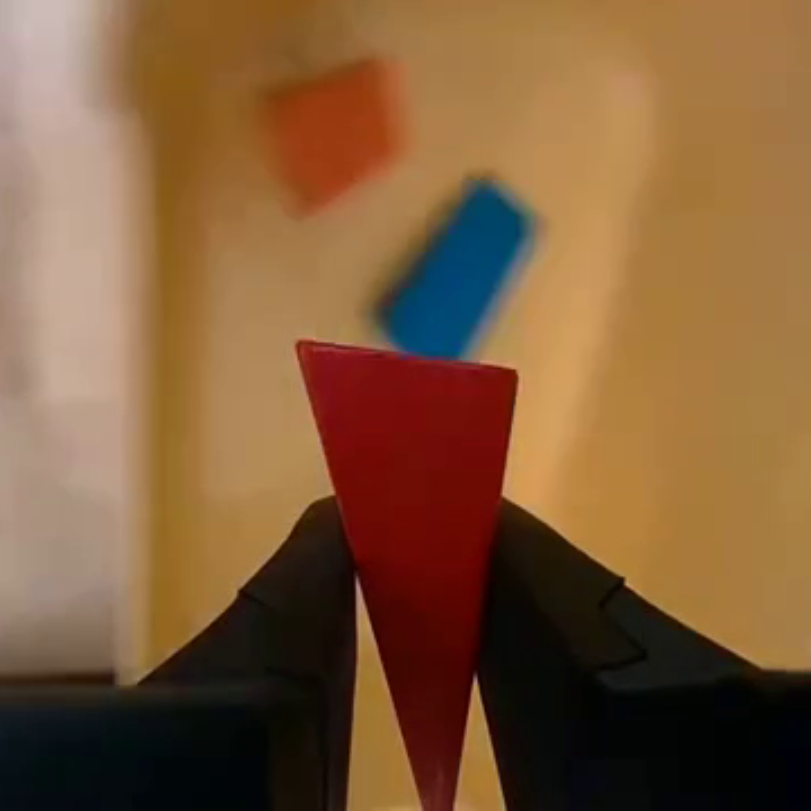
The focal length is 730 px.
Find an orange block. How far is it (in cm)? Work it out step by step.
Location: (339, 127)
Edge pixels: (266, 158), (399, 114)
Apparent size = √((399 − 266)² + (158 − 114)²) = 140 px
Actual size ≈ 4.4 cm
Depth = focal length × actual size / apparent size = 730 × 4.4 / 140 = 22.9 cm
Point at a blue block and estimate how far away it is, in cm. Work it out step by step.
Location: (458, 269)
Edge pixels: (422, 244), (493, 298)
Apparent size = √((493 − 422)² + (298 − 244)²) = 89 px
Actual size ≈ 3.0 cm
Depth = focal length × actual size / apparent size = 730 × 3.0 / 89 = 24.6 cm
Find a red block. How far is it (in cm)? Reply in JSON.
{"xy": [408, 496], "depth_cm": 8.0}
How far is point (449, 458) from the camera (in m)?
0.08
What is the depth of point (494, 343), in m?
0.27
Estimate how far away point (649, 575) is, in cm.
24.5
